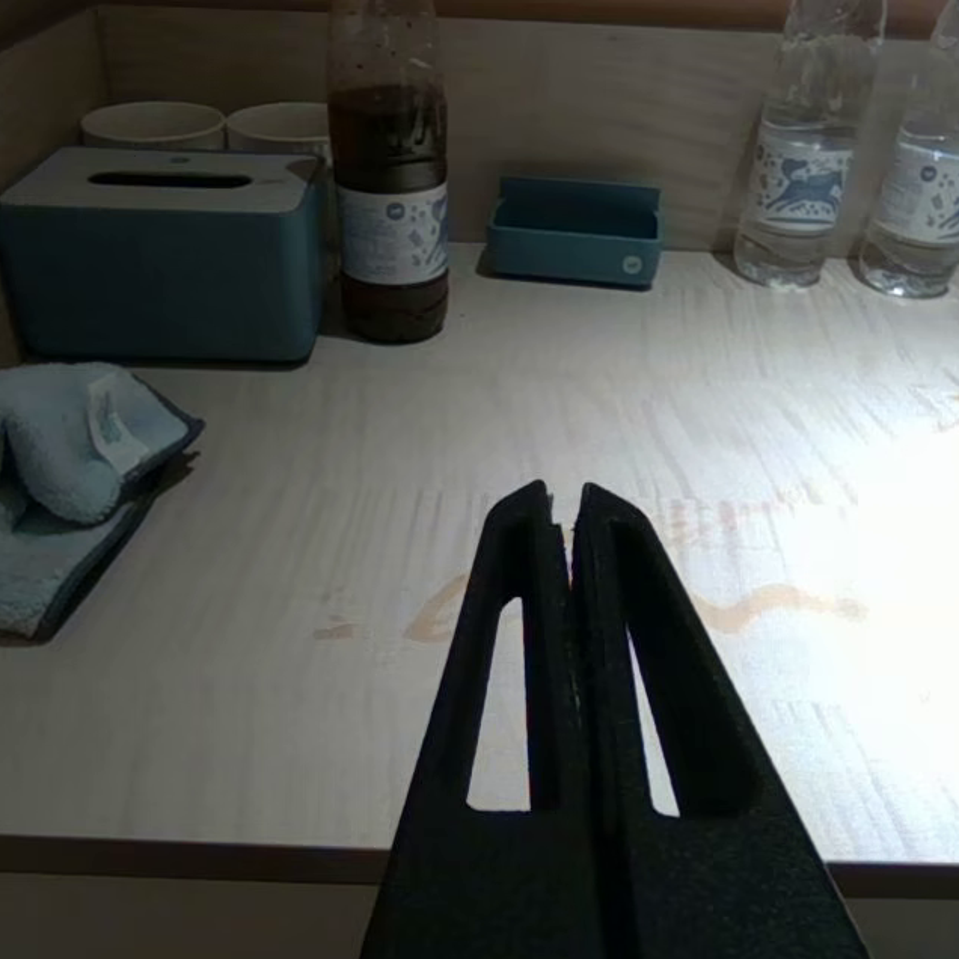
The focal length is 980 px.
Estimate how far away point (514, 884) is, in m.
0.08
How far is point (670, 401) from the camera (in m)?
0.54
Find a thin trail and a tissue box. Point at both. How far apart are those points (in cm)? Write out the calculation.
Thin trail: pixel (757, 603), depth ≈ 40.5 cm
Tissue box: pixel (160, 249), depth ≈ 50.0 cm
Gap across the image ≈ 32.9 cm
Depth gap = 50.0 − 40.5 = 9.5 cm
Total distance = √(gap across the image² + depth gap²) = √(32.9² + 9.5²) = 34.2 cm
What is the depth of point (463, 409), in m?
0.52
